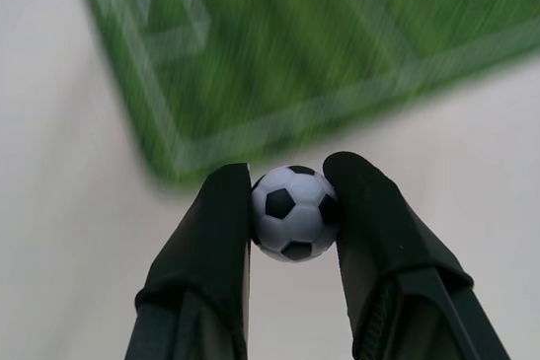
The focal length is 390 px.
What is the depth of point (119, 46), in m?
0.157
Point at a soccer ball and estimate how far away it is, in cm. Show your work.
Position in the image: (293, 211)
Endpoints: (291, 166), (297, 262)
Apparent size = sqrt((297 - 291)**2 + (262 - 166)**2) = 96 px
Real size ~ 2.1 cm
Depth = focal length * real size / apparent size = 390 * 2.1 / 96 = 8.5 cm
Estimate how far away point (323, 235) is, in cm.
8.3
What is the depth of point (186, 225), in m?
0.072
